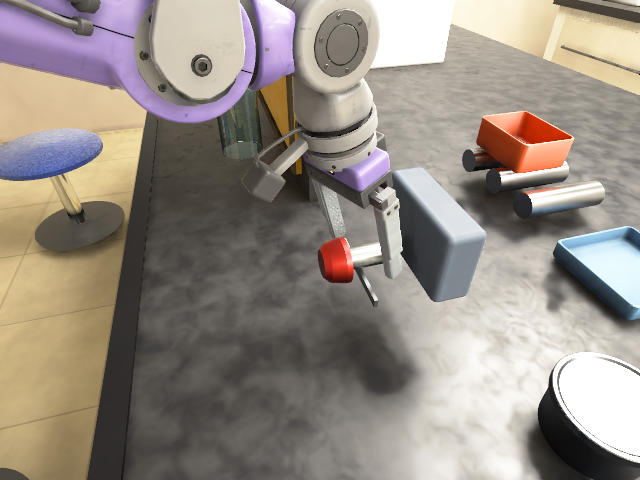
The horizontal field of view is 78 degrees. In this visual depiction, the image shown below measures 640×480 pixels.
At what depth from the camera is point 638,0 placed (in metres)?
2.372

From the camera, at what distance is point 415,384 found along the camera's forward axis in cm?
44.3

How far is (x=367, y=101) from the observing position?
0.301 meters

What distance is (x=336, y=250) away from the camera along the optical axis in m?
0.418

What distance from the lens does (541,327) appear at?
0.503 m

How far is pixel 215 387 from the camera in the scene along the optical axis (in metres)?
0.440

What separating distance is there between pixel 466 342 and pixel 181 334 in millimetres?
354

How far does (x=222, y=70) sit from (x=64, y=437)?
4.633 feet

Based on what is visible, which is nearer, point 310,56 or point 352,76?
point 310,56

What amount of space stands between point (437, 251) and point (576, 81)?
1.229 m

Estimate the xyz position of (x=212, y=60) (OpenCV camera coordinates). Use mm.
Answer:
(-56, -93, 206)

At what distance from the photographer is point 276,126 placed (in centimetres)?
84.5

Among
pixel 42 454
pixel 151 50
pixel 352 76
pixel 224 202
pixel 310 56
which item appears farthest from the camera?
pixel 42 454

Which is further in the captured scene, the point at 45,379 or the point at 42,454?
the point at 45,379

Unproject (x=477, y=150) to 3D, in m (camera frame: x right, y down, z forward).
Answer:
(0.299, -0.170, 0.752)

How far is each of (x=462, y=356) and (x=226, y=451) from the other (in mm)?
282

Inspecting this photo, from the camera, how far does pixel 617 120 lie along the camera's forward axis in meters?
1.015

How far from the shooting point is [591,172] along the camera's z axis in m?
0.809

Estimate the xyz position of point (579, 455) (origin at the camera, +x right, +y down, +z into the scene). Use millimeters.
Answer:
(235, 195, 359)

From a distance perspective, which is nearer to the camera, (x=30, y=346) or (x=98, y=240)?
(x=30, y=346)

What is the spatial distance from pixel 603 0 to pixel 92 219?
11.046ft

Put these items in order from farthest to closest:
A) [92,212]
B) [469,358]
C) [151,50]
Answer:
[92,212] > [469,358] > [151,50]

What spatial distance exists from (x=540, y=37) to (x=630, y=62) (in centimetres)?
126.2
